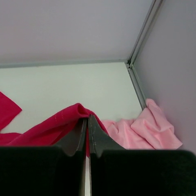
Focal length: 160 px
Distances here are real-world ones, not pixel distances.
(1) Kindly provide the distance between point (x=127, y=159) and point (x=17, y=26). Tell me briefly.
Solution: Just about 65.0 cm.
(2) Along the viewing direction, how far away is point (x=127, y=159)? Answer in a sentence.
Solution: It's about 3.2 cm away.
(3) What depth would a depth sensor at the camera report for the pale pink t-shirt at (x=141, y=130)? Tell me briefly.
Solution: Roughly 52.5 cm.
(4) Farther one, point (x=17, y=26) or point (x=73, y=138)? Tell me briefly.
Solution: Farther: point (x=17, y=26)
(5) What's the camera's distance to point (x=114, y=43)? Answer in a sentence.
Solution: Its depth is about 69.9 cm.
